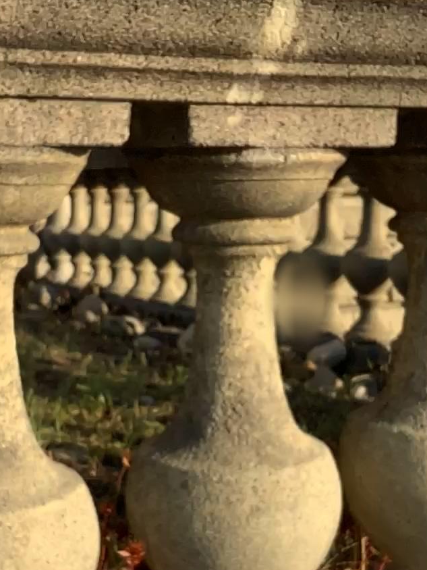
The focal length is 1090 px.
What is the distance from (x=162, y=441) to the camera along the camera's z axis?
0.99 m

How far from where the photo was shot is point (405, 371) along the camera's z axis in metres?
1.13

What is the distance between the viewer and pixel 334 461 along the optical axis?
3.82 feet

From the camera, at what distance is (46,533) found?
0.83 m

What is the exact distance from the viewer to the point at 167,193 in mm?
962

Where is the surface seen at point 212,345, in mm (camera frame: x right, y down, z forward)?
(0, 54, 971)

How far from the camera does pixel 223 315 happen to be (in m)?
0.96

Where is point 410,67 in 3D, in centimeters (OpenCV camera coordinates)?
(16, -18, 93)

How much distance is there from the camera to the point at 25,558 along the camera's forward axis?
0.83 m

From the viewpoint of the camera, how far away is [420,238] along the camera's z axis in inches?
43.3

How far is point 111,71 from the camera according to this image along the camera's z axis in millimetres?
800

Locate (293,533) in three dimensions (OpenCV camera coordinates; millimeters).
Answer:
(73, 222, 964)
